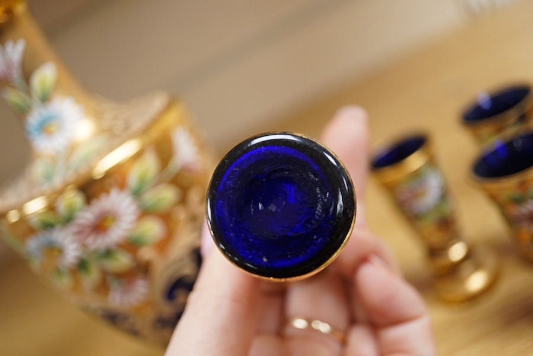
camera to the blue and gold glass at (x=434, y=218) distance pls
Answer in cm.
31.0 cm or so.

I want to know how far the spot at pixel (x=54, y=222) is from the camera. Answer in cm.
Depth: 27.9 cm.

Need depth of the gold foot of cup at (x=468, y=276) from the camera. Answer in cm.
It's 30.5 cm away.

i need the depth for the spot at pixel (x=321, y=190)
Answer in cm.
I'd say 22.1 cm.

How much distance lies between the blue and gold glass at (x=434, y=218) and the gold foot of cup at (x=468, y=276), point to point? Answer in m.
About 0.026 m apart.

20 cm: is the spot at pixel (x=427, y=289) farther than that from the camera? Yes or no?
yes

